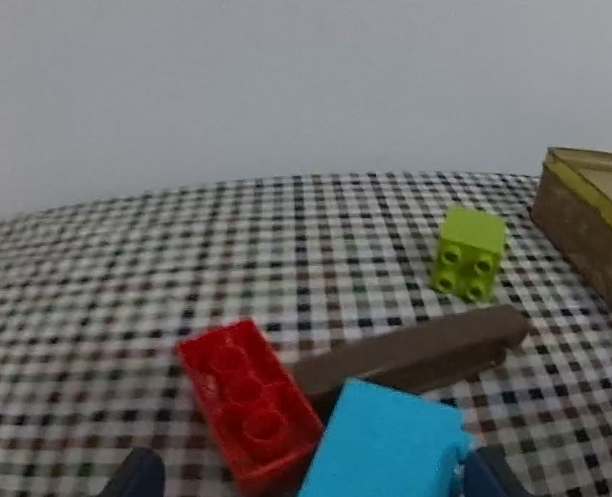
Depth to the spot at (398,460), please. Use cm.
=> About 10.5 cm
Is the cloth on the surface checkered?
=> Yes, the cloth has a checkered pattern.
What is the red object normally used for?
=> Building things in play
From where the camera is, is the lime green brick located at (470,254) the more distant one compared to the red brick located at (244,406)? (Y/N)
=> Y
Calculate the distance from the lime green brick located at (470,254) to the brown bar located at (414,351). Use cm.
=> About 6.7 cm
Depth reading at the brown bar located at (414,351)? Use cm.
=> About 15.0 cm
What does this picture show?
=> Red, blue and lime green toy bricks and a long brown piece lie on a checkered cloth, with part of a box at the right edge and a plain pale wall behind.
